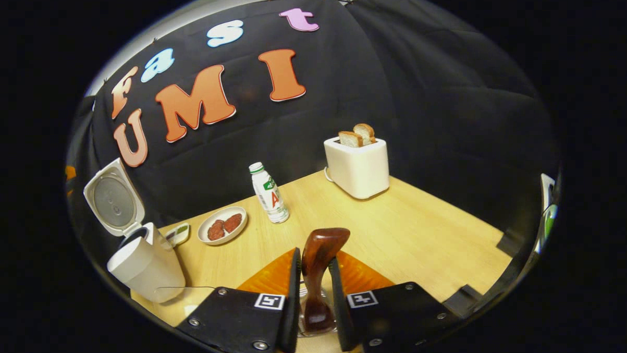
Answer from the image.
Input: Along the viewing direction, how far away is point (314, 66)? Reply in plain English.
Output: 61.6 centimeters from the camera.
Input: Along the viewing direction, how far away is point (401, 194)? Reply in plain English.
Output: 42.2 centimeters from the camera.
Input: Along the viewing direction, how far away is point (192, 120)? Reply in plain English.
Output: 54.7 centimeters from the camera.
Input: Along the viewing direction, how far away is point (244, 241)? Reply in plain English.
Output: 41.5 centimeters from the camera.
